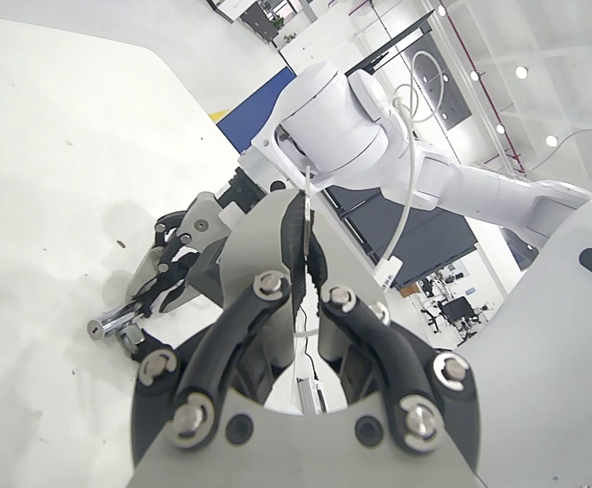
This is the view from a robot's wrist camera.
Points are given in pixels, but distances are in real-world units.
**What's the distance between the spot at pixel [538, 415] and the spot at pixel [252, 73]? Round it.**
Roughly 522 centimetres.

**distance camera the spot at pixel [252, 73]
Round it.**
Roughly 458 centimetres.

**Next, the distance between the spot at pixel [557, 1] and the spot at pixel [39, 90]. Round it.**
Roughly 536 centimetres.

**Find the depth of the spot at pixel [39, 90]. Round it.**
Roughly 33 centimetres.

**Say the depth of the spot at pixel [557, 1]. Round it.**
Roughly 317 centimetres.

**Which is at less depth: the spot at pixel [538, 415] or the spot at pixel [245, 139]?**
The spot at pixel [538, 415].

